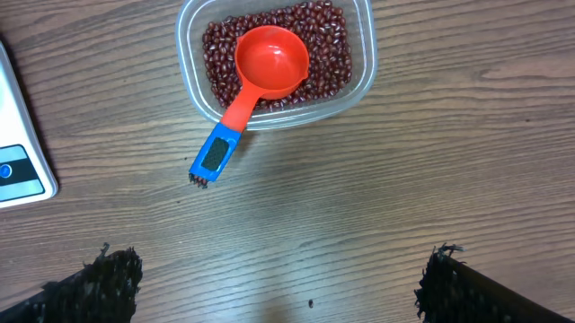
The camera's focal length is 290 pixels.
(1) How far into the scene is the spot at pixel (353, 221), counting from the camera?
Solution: about 34 centimeters
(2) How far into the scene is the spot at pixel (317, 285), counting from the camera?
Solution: about 35 centimeters
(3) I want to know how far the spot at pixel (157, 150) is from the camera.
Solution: about 32 centimeters
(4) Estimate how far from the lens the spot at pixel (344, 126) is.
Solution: about 32 centimeters
